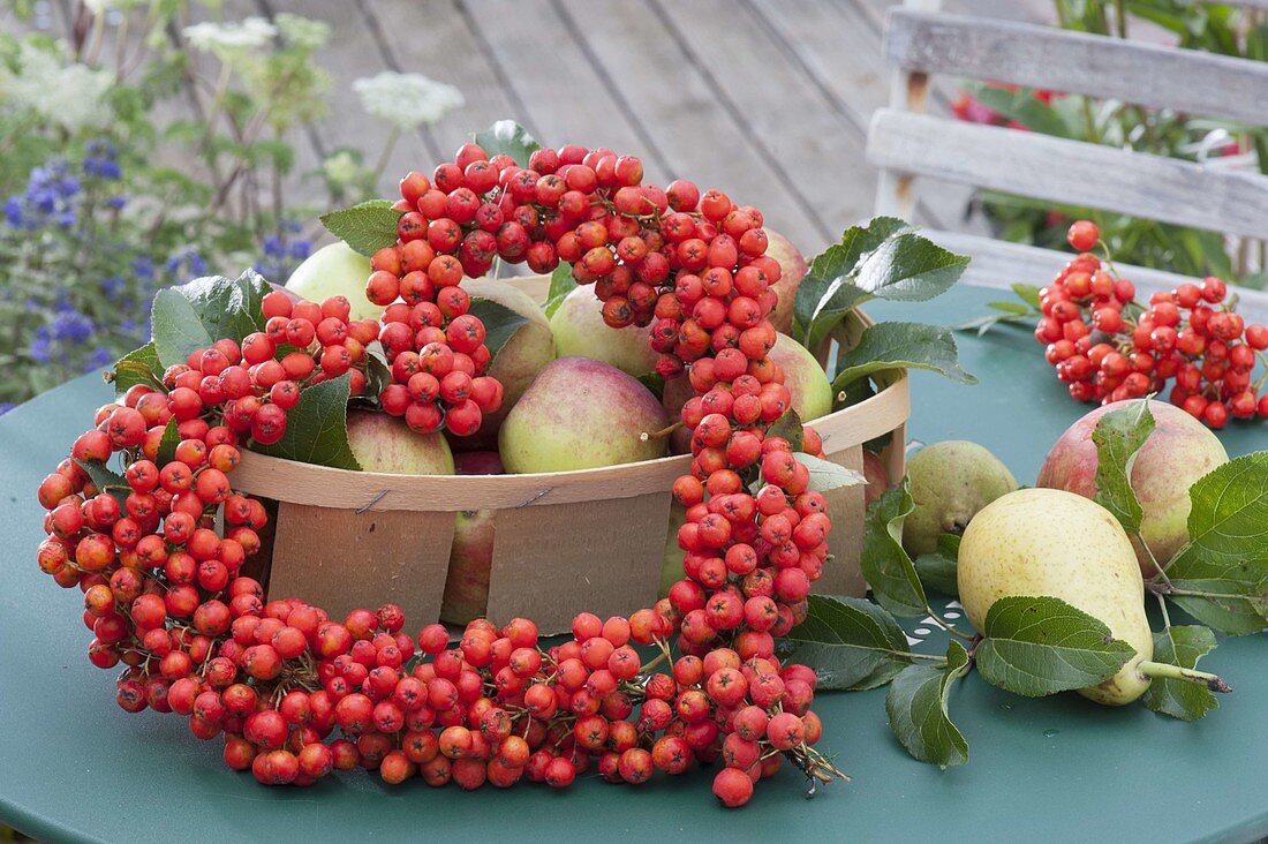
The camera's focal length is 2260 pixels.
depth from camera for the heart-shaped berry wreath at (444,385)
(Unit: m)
0.878 meters
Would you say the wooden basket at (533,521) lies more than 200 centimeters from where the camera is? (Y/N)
N
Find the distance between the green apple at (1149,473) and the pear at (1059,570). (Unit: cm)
9.3 centimeters
